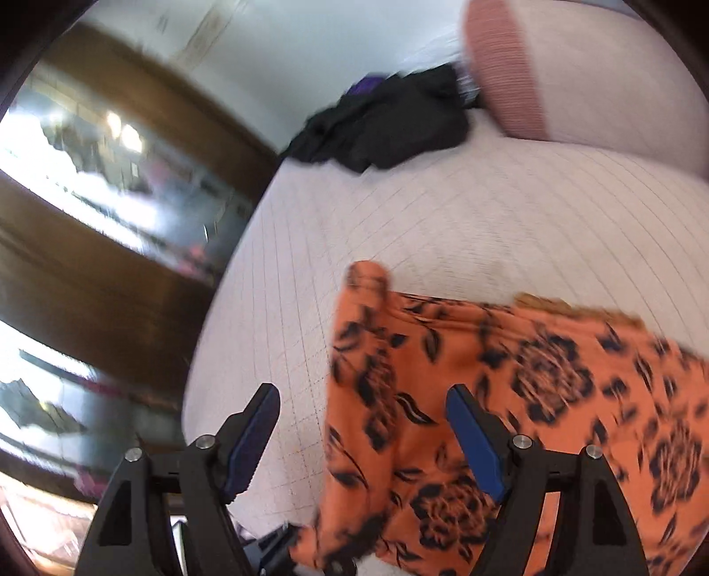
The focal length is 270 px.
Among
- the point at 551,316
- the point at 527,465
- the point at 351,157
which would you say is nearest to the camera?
the point at 527,465

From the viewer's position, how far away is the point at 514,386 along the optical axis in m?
0.183

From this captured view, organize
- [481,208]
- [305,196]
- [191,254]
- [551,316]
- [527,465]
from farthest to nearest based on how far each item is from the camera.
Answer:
[191,254], [305,196], [481,208], [551,316], [527,465]

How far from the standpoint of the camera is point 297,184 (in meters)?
0.550

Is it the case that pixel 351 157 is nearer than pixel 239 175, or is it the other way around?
pixel 351 157

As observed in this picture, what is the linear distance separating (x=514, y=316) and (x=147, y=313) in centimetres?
93.1

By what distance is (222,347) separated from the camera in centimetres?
48.0

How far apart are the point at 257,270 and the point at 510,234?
44.4cm

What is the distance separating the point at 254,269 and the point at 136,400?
0.702 meters

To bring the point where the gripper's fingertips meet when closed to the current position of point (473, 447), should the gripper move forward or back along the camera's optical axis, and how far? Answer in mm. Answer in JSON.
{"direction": "back", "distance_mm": 47}

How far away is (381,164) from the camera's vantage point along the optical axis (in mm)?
381

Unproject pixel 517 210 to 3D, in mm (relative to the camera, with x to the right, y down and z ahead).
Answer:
(189, -120, 265)

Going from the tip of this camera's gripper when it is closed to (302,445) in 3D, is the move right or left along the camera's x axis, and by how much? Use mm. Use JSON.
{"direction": "left", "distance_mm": 67}

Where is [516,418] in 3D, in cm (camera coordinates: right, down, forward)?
(12.5, 8.4, 17.5)

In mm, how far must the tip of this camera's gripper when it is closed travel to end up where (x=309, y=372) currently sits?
220

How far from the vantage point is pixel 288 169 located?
0.625m

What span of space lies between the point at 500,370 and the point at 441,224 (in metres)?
0.197

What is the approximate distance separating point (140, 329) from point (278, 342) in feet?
2.097

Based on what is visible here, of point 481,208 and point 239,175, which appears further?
point 239,175

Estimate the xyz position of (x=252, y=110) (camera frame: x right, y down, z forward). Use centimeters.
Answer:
(-38.1, -73.2, 73.2)

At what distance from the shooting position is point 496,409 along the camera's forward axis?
0.611 ft

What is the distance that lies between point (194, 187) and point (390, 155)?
27.58 inches

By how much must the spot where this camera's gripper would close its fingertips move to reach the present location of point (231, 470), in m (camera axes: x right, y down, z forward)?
(-0.038, 0.010, -0.066)

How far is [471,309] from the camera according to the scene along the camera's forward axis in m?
0.205

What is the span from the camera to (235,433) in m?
0.077

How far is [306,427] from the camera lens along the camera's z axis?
30.4 centimetres

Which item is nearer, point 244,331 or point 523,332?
point 523,332
